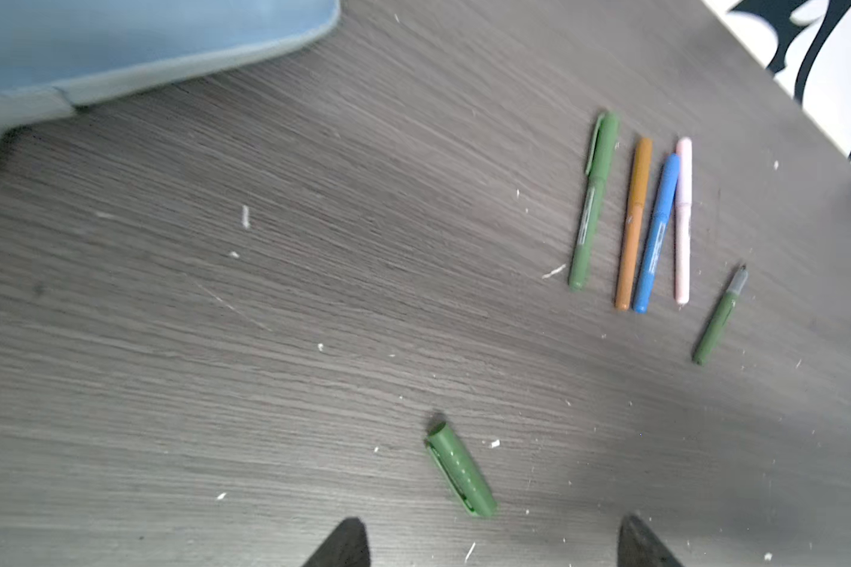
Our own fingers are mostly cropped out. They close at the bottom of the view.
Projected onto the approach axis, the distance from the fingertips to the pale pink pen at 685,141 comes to 13 inches.
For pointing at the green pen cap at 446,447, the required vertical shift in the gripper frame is down.
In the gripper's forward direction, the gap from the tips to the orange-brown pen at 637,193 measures 11 inches.
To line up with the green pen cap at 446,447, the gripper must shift left.
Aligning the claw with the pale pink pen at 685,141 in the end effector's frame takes 7 inches to the right and 2 inches up.
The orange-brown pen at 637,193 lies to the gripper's right.
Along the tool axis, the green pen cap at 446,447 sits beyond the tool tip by 4 inches.
